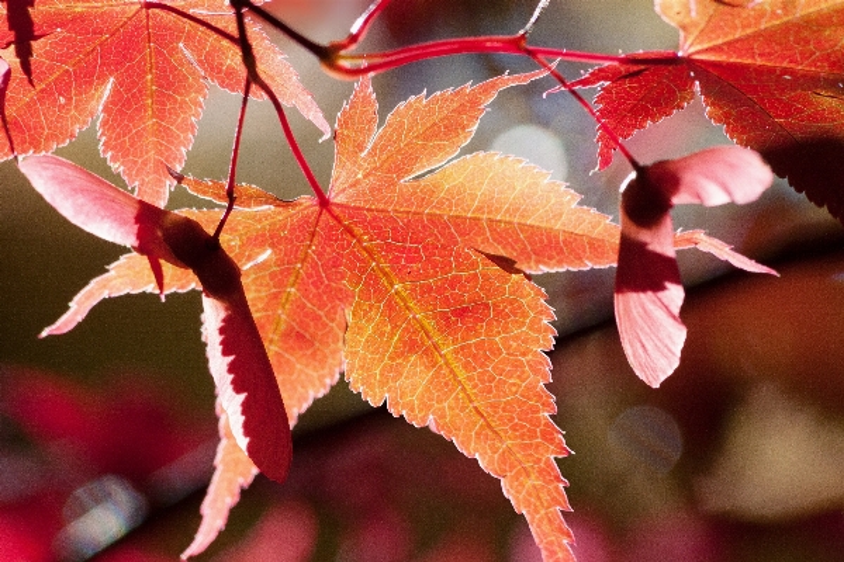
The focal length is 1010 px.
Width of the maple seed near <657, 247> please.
0.014m

